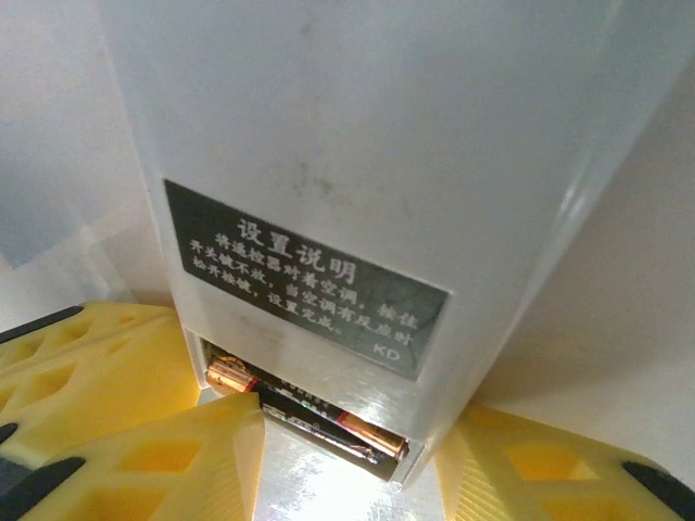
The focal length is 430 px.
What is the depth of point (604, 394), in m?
0.069
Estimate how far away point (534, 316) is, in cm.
6.5
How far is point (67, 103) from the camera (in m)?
0.081
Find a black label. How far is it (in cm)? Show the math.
Pixel: (367, 308)
Edges: (176, 233), (430, 335)
Apparent size = sqrt((430 - 176)^2 + (335 - 233)^2) = 274 px
True size: about 3.5 cm
Depth = focal length * true size / apparent size = 430 * 3.5 / 274 = 5.5 cm
